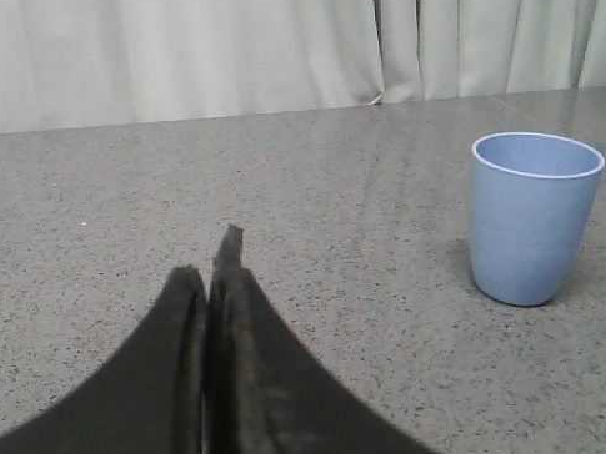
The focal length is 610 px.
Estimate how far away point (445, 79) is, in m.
0.852
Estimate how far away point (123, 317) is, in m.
0.443
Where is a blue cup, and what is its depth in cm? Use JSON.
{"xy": [534, 181], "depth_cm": 38.0}
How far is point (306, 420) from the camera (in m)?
0.069
